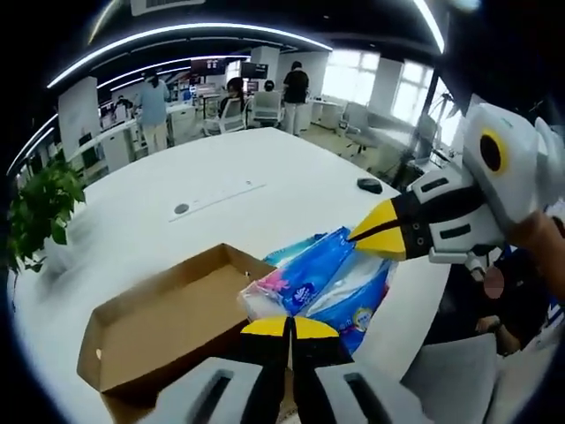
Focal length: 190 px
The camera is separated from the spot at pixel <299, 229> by 0.43 m.
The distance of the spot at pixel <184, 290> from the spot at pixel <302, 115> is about 3.72 m.
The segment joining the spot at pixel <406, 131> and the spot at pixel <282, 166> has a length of 3.99 m.
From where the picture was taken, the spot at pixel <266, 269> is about 0.22 m away.
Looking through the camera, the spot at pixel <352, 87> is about 3.35 m away.
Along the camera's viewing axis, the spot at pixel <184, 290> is 0.26 m out.
